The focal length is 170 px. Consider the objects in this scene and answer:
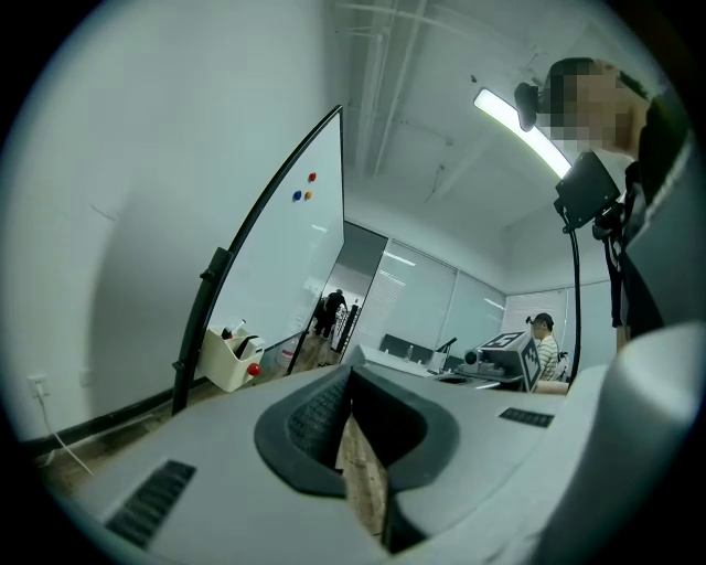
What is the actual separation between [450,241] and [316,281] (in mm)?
2273

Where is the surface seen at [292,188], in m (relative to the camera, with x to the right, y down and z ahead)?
(-0.164, -0.257, 0.409)

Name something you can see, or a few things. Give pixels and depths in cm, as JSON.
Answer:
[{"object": "whiteboard", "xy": [292, 265], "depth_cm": 63.8}]

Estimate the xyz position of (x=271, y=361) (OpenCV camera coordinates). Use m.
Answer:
(-1.100, 1.096, 2.017)

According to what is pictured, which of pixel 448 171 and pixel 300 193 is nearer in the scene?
pixel 300 193

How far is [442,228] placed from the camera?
7.826 ft

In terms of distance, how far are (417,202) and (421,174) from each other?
46.2 centimetres

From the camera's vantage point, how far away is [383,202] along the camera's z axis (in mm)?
2382

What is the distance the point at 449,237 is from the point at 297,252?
2.534m

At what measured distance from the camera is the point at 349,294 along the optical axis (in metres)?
2.752

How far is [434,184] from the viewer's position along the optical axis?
7.739 feet

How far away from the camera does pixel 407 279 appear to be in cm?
225.4

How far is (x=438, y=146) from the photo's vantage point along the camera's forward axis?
170.5 cm

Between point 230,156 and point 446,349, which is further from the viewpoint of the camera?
point 446,349

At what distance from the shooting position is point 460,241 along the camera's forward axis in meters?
2.378

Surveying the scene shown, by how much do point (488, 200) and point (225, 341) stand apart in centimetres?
339.6

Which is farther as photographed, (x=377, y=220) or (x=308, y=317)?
(x=377, y=220)

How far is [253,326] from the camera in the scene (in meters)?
0.485
